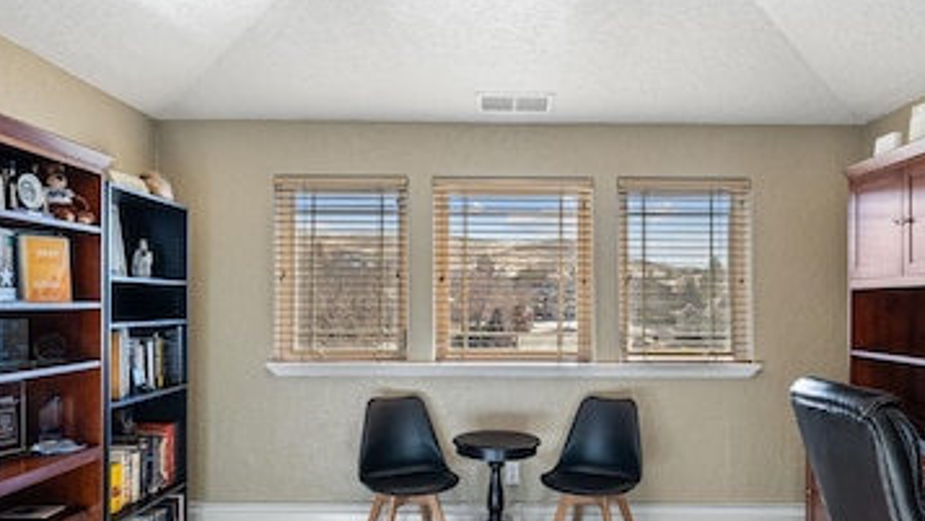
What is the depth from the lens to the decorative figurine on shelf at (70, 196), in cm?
278.7
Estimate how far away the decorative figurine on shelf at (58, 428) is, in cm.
292.4
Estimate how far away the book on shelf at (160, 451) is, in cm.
364.8
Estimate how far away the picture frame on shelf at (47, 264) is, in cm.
259.0
